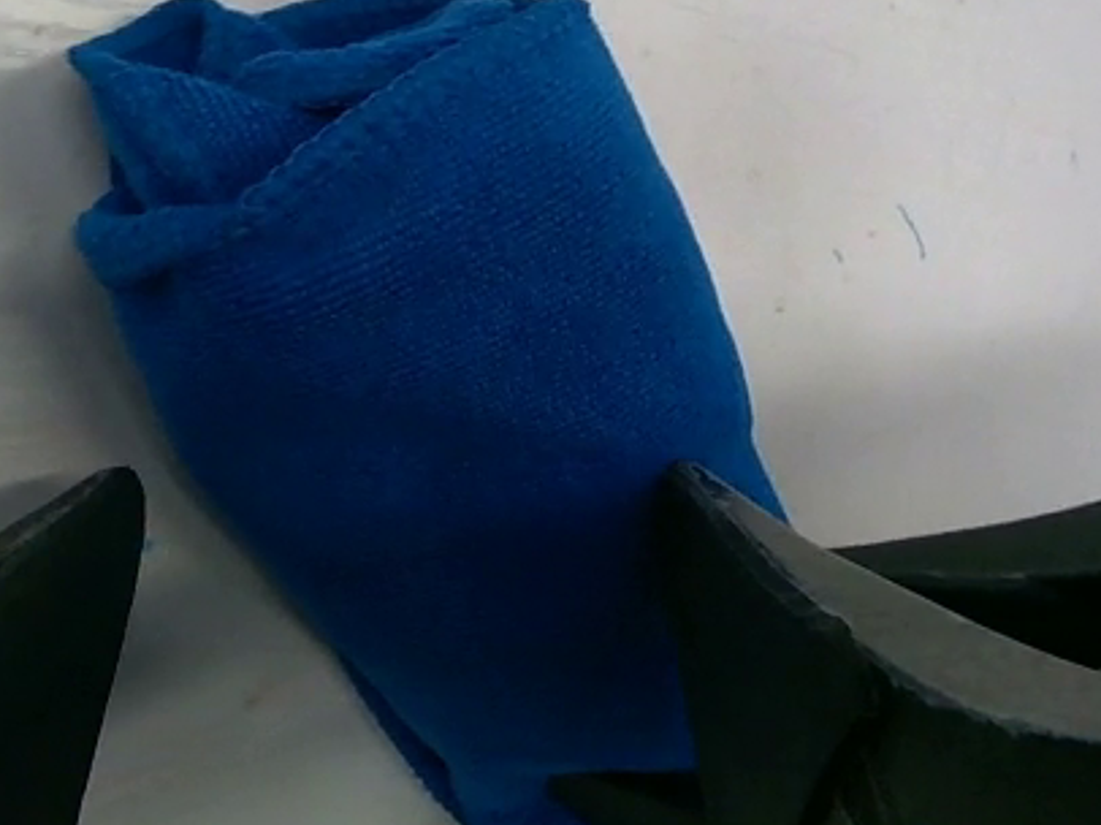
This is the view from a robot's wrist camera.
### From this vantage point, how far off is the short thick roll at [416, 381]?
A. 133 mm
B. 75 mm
A

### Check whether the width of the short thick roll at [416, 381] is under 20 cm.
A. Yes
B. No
A

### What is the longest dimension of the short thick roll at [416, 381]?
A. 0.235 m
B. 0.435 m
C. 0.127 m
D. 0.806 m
C

